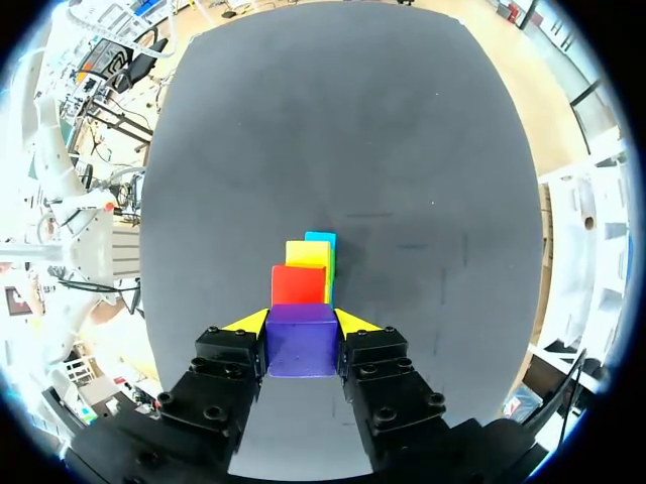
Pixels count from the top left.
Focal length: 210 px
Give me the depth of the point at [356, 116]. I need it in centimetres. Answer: Approximately 23.4 centimetres.
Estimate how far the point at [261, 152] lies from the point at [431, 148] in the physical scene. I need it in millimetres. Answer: Approximately 214 millimetres.
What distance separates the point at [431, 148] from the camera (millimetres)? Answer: About 216 millimetres.
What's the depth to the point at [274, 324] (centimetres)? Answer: Somewhere near 8.3 centimetres.
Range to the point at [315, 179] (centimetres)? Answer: It's roughly 24.0 centimetres from the lens.
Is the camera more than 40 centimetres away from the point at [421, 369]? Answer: No.
